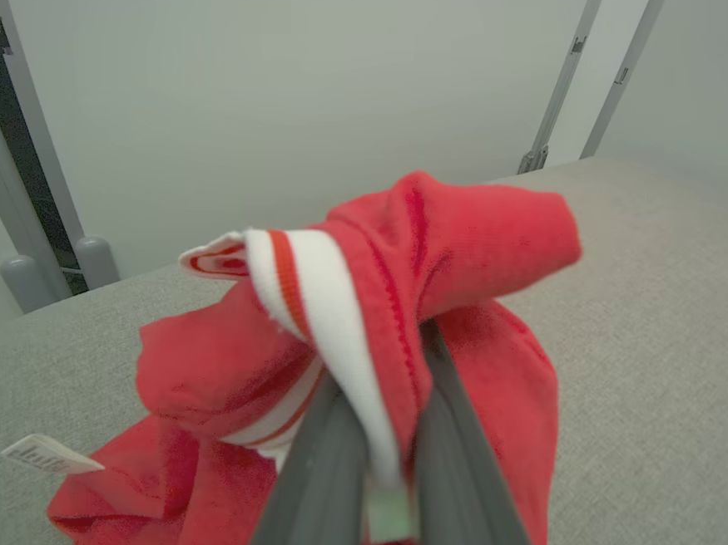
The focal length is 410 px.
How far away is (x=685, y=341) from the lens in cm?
32.0

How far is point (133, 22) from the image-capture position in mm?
441

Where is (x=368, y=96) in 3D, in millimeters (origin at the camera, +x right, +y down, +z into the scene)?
(8, -288, 668)

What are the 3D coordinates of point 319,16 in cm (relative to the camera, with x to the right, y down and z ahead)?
(-6.0, -34.2, 54.6)

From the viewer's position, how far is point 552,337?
307mm

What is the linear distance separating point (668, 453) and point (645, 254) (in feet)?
0.822

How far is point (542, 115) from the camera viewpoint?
0.995 meters

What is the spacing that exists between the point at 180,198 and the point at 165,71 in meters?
0.171

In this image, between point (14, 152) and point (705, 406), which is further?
point (14, 152)

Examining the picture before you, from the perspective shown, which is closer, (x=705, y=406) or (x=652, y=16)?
(x=705, y=406)

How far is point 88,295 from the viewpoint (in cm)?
33.9

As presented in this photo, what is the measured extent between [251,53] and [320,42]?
101mm

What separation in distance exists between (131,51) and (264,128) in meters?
0.186

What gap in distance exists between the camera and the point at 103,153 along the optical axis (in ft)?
1.649

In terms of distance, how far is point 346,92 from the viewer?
64.1cm

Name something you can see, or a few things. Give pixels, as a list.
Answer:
- clothing [481,247]

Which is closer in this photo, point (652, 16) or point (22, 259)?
point (22, 259)

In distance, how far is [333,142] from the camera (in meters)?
0.685
